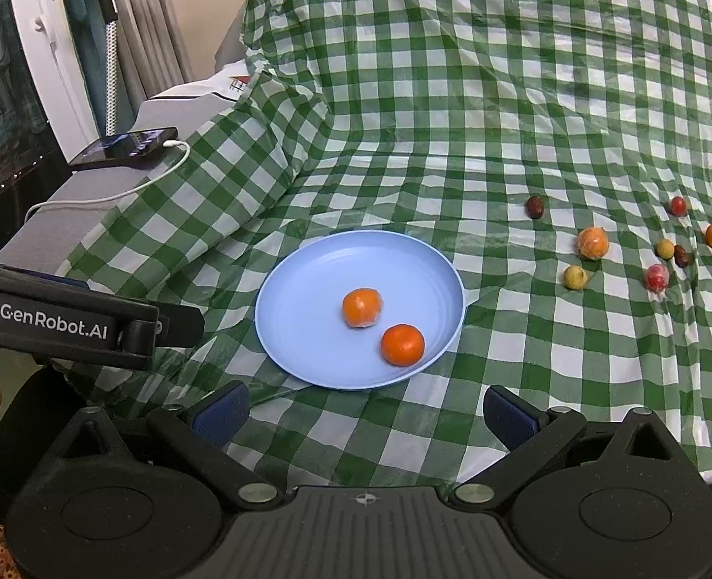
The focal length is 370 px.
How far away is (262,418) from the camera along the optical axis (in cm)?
28.9

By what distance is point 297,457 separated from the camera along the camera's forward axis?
10.28 inches

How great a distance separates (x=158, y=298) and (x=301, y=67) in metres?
0.53

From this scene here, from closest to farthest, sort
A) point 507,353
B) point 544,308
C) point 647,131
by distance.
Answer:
point 507,353 → point 544,308 → point 647,131

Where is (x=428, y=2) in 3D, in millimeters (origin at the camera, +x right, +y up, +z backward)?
(123, 512, -500)

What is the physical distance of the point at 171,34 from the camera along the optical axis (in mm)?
788

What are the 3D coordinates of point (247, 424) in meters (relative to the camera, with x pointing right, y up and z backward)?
(-0.091, -0.112, -0.285)

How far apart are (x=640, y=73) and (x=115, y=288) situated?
0.84 m

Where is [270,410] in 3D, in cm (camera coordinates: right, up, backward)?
(-7.3, -10.2, -29.4)

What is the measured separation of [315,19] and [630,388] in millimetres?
737

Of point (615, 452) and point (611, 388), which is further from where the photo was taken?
point (611, 388)

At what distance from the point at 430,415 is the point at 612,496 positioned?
24.5cm

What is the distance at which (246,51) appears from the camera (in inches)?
22.21

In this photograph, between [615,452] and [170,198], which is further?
[170,198]

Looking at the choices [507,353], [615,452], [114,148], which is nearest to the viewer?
[615,452]

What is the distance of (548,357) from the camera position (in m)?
0.30

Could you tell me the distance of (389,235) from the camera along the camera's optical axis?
0.41 m

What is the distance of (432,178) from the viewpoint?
1.717ft

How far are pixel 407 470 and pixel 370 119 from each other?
0.58 metres

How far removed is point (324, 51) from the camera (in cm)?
58.6

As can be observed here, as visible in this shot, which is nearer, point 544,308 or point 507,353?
point 507,353

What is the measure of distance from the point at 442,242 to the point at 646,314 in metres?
0.25

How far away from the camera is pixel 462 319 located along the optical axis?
1.026 feet
